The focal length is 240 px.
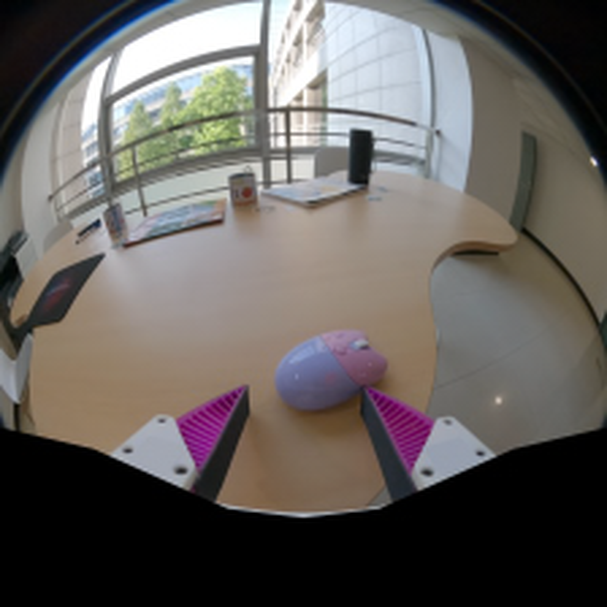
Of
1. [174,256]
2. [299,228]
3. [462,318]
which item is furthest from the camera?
[462,318]

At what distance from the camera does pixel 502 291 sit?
158.3 cm

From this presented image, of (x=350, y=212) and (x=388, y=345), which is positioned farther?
(x=350, y=212)

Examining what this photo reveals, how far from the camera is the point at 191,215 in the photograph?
1.753ft

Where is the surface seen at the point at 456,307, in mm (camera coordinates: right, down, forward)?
(1087, 34, 1435)

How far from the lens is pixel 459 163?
1.393m

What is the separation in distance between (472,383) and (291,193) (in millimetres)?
1268

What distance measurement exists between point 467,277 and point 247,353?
2124mm

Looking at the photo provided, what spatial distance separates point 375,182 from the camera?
0.801 metres

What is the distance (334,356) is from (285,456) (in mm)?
92

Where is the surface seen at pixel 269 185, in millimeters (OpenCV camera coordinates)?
(-282, -964, 1773)

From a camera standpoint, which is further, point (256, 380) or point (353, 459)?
point (256, 380)

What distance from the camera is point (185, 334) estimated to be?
9.91 inches

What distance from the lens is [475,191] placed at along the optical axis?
57.31 inches

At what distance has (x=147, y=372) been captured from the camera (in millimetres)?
209

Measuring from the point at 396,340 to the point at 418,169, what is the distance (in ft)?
7.514

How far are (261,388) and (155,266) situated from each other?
0.314m

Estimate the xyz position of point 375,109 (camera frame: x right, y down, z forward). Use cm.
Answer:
(68.7, -185.6, 161.2)

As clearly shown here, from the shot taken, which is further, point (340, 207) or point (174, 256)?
point (340, 207)

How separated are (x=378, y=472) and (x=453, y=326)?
1475 mm

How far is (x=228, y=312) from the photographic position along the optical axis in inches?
10.96

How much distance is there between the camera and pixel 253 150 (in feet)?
5.195

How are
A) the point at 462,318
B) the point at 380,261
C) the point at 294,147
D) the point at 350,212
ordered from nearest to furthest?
the point at 380,261, the point at 350,212, the point at 462,318, the point at 294,147
